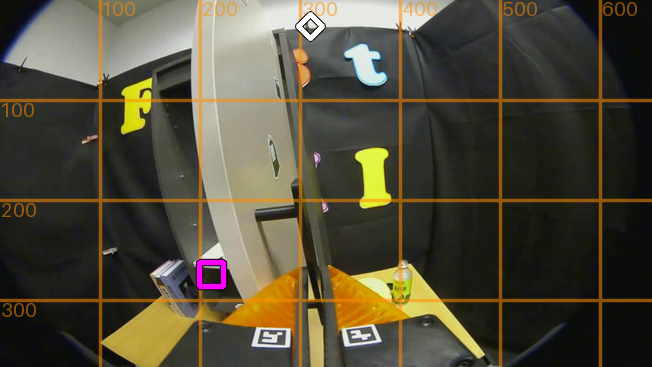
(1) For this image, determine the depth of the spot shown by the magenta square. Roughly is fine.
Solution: Roughly 58 centimetres.
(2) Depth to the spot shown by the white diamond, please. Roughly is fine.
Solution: Roughly 88 centimetres.
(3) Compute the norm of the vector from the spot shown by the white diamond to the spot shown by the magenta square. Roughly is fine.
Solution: Roughly 129 centimetres.
